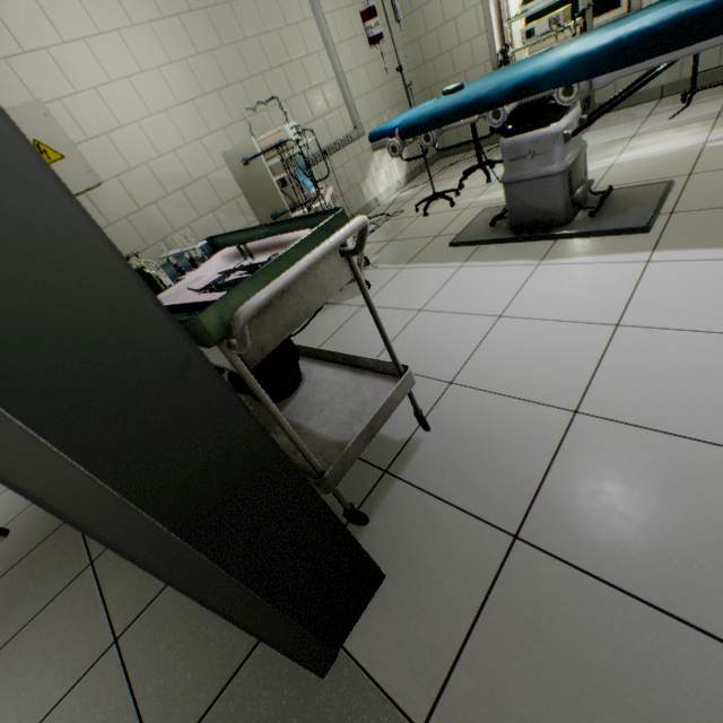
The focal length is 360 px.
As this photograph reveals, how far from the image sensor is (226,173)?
3189 mm

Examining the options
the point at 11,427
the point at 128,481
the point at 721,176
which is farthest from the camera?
the point at 721,176

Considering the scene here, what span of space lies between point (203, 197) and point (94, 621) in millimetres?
2966

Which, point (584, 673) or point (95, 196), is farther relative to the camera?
point (95, 196)

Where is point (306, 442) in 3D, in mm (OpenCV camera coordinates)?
(-199, 293, 1311)

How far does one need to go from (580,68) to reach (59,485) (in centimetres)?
224

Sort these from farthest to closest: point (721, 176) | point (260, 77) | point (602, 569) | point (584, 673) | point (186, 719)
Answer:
point (260, 77) > point (721, 176) > point (186, 719) > point (602, 569) > point (584, 673)

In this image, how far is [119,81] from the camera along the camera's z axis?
2582 mm

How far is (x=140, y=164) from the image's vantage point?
9.01ft

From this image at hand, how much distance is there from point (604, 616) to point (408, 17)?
19.0ft

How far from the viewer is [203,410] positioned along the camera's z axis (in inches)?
24.4

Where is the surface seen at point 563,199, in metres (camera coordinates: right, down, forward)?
(1.18, -0.95, 2.12)

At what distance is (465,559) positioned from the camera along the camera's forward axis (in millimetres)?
1035

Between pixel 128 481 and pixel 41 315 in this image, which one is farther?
pixel 128 481

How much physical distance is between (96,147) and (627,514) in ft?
11.8

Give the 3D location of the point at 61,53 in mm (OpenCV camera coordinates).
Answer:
(-1956, -2007, 2357)

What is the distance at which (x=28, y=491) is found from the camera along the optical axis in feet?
1.54

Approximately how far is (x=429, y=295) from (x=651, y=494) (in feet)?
5.11

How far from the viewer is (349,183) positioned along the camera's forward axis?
414cm

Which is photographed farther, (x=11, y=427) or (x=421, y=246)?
(x=421, y=246)

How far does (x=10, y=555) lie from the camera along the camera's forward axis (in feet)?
6.29

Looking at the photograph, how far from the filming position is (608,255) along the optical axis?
73.6 inches

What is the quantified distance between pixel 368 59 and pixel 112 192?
10.5ft
